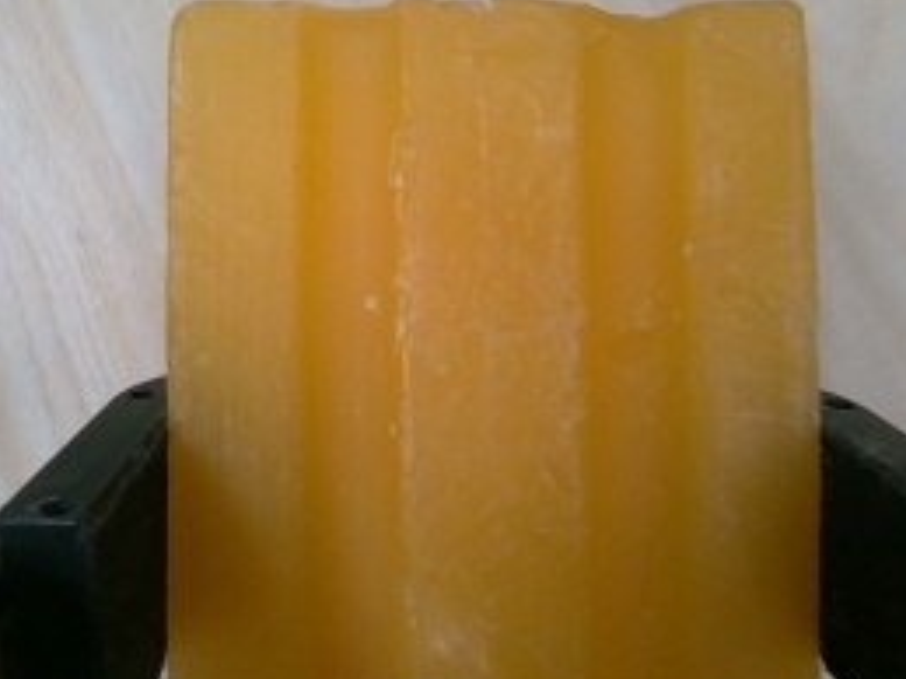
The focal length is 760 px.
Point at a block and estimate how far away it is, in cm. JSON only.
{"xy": [491, 400], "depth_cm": 7.8}
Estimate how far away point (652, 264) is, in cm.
8.0
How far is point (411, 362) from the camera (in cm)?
7.8
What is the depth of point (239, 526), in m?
0.079
